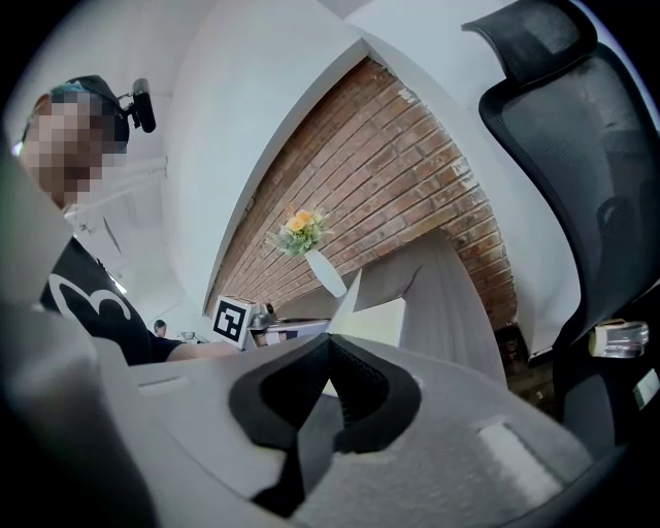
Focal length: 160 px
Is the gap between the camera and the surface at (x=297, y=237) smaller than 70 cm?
Yes.
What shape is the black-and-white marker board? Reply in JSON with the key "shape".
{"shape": "square"}
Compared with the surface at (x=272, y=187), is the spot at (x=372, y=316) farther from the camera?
No.
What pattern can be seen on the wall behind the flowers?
The wall has a pattern of reddish-brown bricks with lighter mortar lines.
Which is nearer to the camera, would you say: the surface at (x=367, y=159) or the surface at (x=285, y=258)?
The surface at (x=367, y=159).
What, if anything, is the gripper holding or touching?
The gripper seems to be at the edge of a pale, flat, paper-like object.
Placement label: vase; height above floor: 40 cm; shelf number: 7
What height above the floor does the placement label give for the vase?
The label gives a height of 40 cm above the floor.
